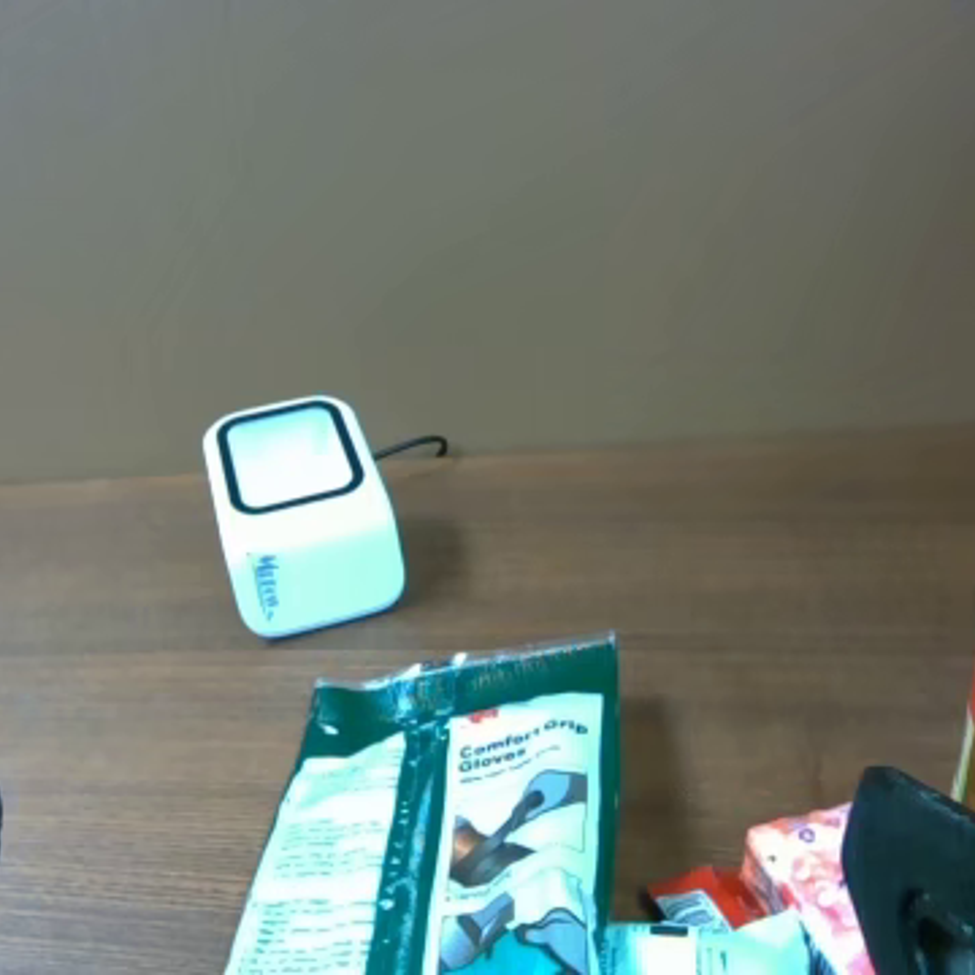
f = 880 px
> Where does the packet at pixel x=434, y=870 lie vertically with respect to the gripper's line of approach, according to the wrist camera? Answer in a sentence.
For the arm to point straight at the packet at pixel x=434, y=870, its up/down shift in the gripper's own frame is 16.1 cm down.
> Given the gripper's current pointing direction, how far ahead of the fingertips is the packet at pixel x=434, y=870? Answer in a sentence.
The approach depth from the fingertips to the packet at pixel x=434, y=870 is about 13.5 cm.
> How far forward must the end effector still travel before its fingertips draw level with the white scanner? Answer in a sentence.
The approach-axis offset between the TCP and the white scanner is 35.4 cm.
